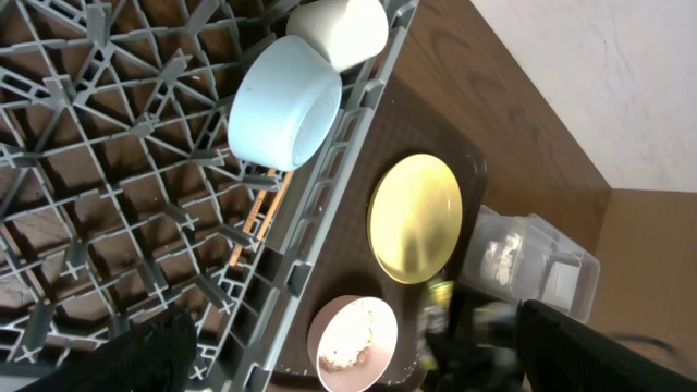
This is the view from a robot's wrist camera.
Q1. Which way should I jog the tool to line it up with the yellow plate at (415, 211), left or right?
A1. Right.

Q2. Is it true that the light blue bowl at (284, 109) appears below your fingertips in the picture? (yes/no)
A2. No.

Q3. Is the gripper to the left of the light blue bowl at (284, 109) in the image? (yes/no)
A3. No.

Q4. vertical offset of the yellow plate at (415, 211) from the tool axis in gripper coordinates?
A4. Down 17.5 centimeters.

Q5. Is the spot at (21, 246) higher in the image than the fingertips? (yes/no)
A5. Yes.

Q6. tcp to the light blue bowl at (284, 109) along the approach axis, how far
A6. Approximately 19.4 centimeters.

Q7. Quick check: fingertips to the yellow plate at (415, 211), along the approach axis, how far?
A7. Approximately 38.4 centimeters.

